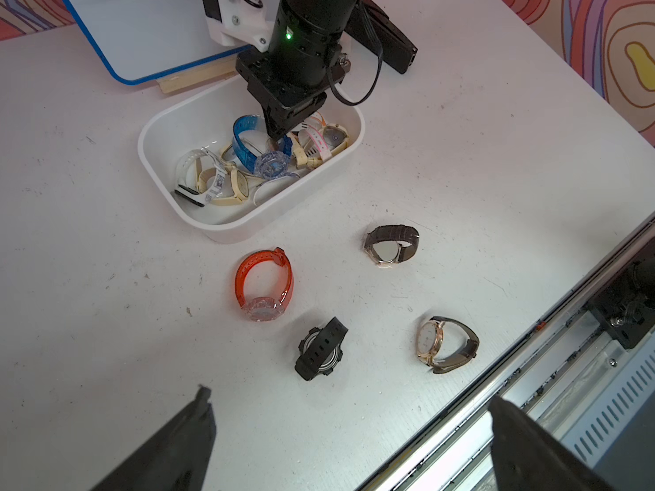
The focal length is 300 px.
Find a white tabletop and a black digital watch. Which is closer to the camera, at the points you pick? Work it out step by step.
White tabletop: at (59, 264), depth ~ 32.4 cm
Black digital watch: at (320, 348), depth ~ 27.7 cm
Depths: 27.7 < 32.4
Closer to the camera: black digital watch
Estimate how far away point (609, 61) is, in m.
0.57
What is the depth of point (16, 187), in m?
0.35
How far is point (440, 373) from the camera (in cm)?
32.7
